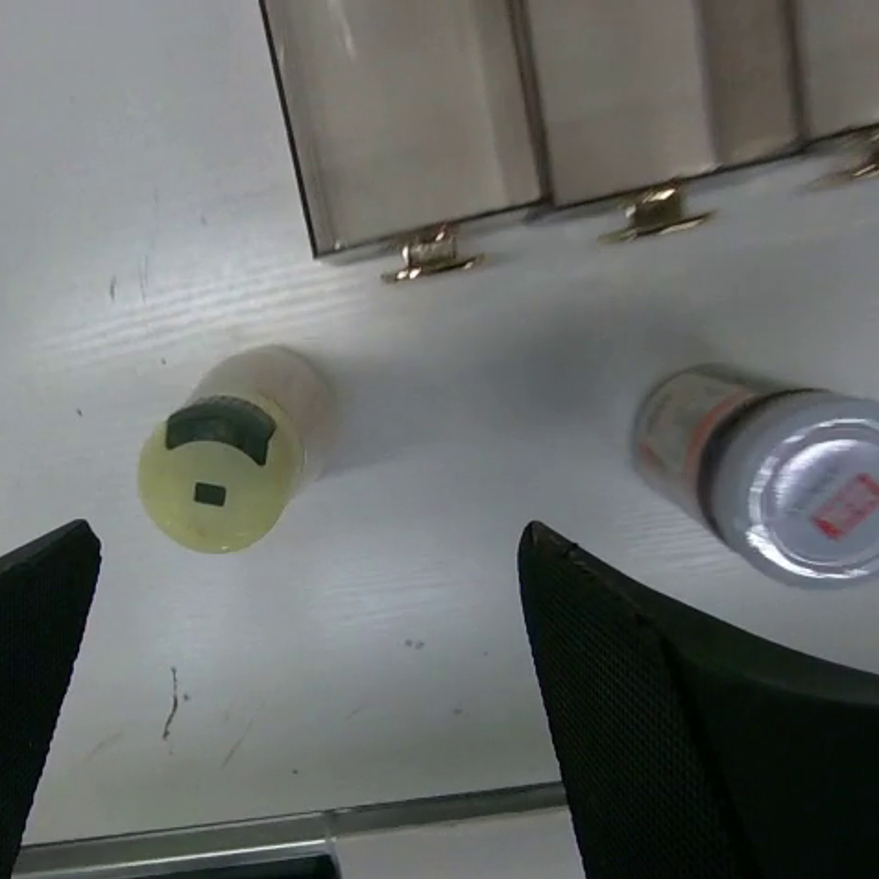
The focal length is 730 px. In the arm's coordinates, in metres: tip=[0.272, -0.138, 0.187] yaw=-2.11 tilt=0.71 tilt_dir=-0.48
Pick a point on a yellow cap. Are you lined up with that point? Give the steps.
Yellow cap: pixel (224, 462)
Going straight down, the gripper lands at: (340, 421)
Error right in the picture ≈ -0.030 m
Error up in the picture ≈ 0.001 m
Picture right, in the arm's axes = (cos(yaw), sin(yaw)) = (cos(-2.11), sin(-2.11)) = (-0.513, -0.858)
Picture up, in the arm's axes = (-sin(yaw), cos(yaw)) = (0.858, -0.513)
Move = error right * picture right + error up * picture up = -0.030 * (-0.513, -0.858) + 0.001 * (0.858, -0.513) = (0.016, 0.025) m
Goal = tip + move = (0.272, -0.138) + (0.016, 0.025) = (0.288, -0.113) m
Distance to move = sqrt(0.016^2 + 0.025^2) = 0.030 m
Lined up (within 0.02 m)? 0.030 >= 0.02, so no
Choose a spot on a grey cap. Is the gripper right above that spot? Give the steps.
Grey cap: pixel (818, 479)
Going straight down, the gripper lands at: (340, 421)
Error right in the picture ≈ 0.150 m
Error up in the picture ≈ -0.003 m
Picture right, in the arm's axes = (cos(yaw), sin(yaw)) = (cos(-2.11), sin(-2.11)) = (-0.513, -0.858)
Picture up, in the arm's axes = (-sin(yaw), cos(yaw)) = (0.858, -0.513)
Move = error right * picture right + error up * picture up = 0.150 * (-0.513, -0.858) + (-0.003) * (0.858, -0.513) = (-0.080, -0.127) m
Goal = tip + move = (0.272, -0.138) + (-0.080, -0.127) = (0.192, -0.265) m
Distance to move = sqrt((-0.080)^2 + (-0.127)^2) = 0.150 m
Lined up (within 0.02 m)? 0.150 >= 0.02, so no
